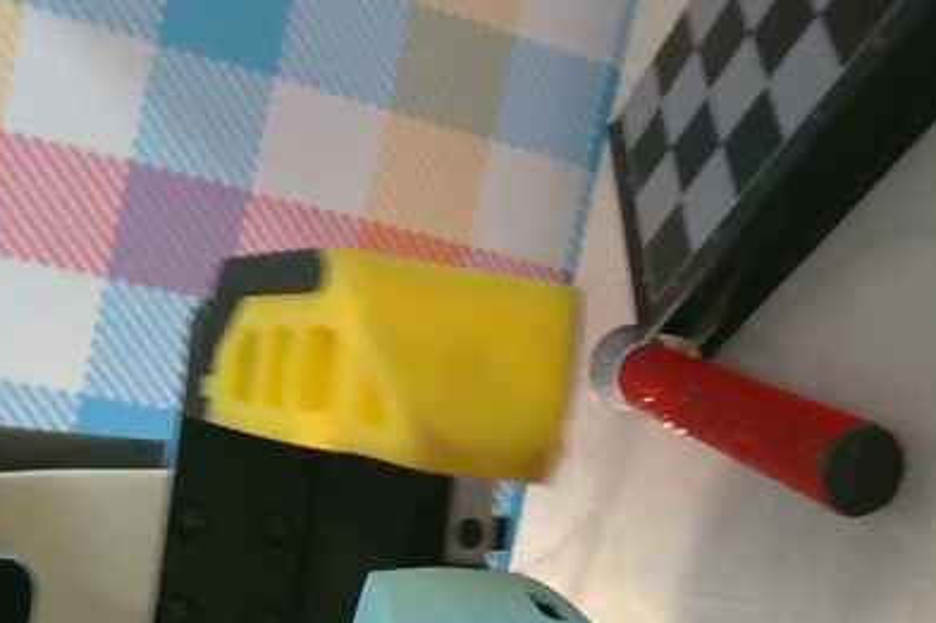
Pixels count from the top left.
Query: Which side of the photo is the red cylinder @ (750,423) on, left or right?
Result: right
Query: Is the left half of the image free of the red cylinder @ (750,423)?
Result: yes
